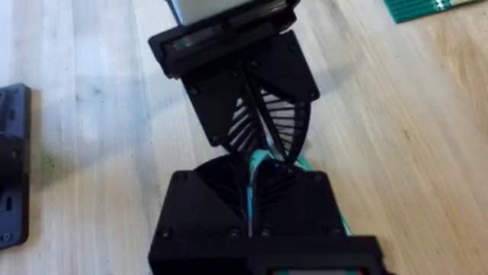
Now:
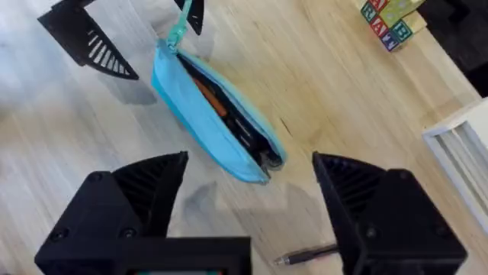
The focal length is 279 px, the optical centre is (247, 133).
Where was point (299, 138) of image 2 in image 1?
out of view
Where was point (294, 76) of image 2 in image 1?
[457, 235]
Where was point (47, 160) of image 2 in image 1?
[89, 248]
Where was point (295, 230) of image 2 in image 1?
out of view
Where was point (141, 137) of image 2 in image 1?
hidden
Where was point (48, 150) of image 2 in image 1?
[94, 235]
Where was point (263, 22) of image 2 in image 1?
[419, 135]
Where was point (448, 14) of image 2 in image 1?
out of view
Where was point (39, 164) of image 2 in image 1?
[78, 249]
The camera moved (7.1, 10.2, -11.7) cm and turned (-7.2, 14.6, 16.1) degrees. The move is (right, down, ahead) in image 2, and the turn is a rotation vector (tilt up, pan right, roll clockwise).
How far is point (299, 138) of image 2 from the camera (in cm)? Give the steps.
Same point in image 1: out of view, so can't triangulate
Depth by eye ≈ 42.4 cm
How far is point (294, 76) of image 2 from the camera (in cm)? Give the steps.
Same point in image 1: (457, 235)
Lens distortion: small
Corrected for the turn = (457, 235) rotated by (7.2, -14.6, -16.1) degrees = (371, 143)
Shift in x = 371 - 294 = 77 px
Pixels from centre = 371 - 247 = 124 px
Depth = (focal length × move right - pixels from centre × move ahead) / shift = (279 × 7.1 - 124 × (-11.7)) / 77 = (1980.9 - (-1450.8)) / 77 = 3431.7 / 77 = 44.6 cm
